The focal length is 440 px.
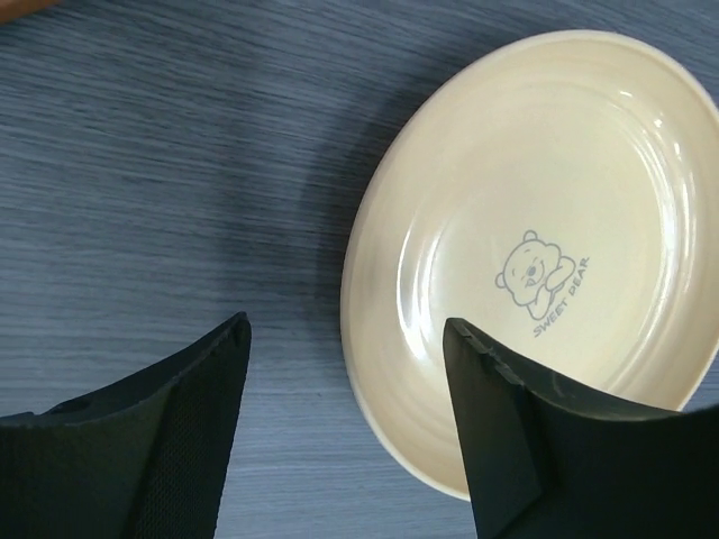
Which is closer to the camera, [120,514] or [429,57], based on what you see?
[120,514]

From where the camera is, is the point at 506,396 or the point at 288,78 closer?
the point at 506,396

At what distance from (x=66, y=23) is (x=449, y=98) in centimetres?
12.3

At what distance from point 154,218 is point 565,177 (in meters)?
0.164

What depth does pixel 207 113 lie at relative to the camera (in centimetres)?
15.1

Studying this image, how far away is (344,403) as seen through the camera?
0.191 m

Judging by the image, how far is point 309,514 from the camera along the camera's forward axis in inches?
7.76

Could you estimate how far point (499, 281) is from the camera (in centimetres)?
18.7

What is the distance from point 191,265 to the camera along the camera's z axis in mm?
160

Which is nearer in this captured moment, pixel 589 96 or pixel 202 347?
pixel 202 347

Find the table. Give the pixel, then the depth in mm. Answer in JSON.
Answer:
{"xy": [270, 202], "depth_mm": 164}

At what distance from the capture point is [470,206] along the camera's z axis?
17.9 cm

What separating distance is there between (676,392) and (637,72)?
0.151 m

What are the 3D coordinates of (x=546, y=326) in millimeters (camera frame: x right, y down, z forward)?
(84, 25, 199)

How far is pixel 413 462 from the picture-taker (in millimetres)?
169

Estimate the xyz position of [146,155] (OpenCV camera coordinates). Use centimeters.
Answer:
(-7.3, -4.0, 14.9)

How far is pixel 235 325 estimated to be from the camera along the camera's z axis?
13.6 cm
